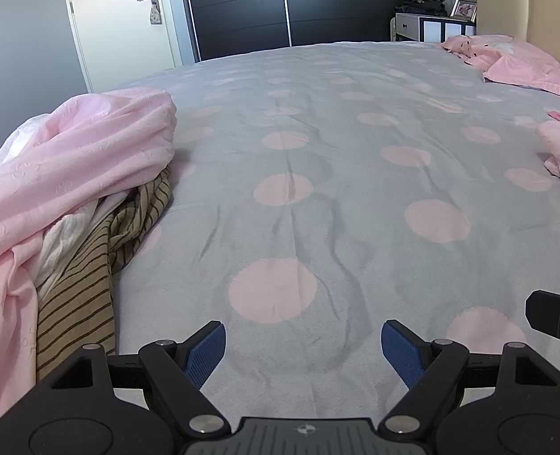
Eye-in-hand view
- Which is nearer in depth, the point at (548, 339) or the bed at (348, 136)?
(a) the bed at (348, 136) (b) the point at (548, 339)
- (b) the point at (548, 339)
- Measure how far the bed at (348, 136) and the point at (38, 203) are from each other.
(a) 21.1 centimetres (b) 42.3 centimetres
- (b) 42.3 centimetres
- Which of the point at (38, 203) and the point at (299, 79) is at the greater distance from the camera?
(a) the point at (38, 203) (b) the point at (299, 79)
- (b) the point at (299, 79)
